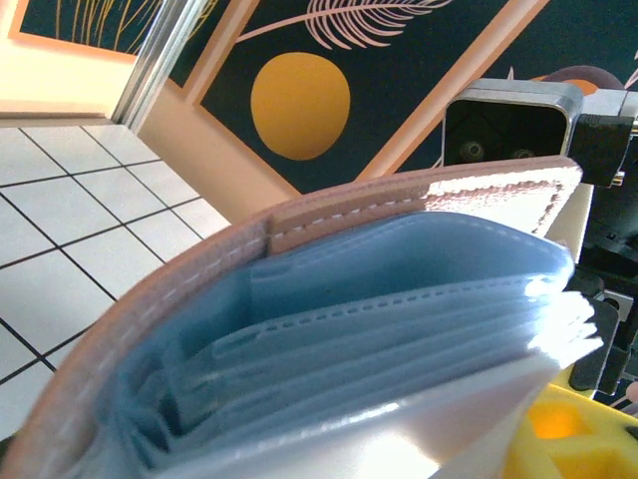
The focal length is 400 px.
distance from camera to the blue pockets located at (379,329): 6.3 centimetres
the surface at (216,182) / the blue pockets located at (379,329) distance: 73.3 centimetres
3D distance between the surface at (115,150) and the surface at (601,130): 67.3 centimetres
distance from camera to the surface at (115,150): 64.0 centimetres
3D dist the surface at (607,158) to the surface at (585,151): 0.8 centimetres
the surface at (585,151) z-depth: 13.4 centimetres
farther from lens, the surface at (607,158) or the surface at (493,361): the surface at (607,158)
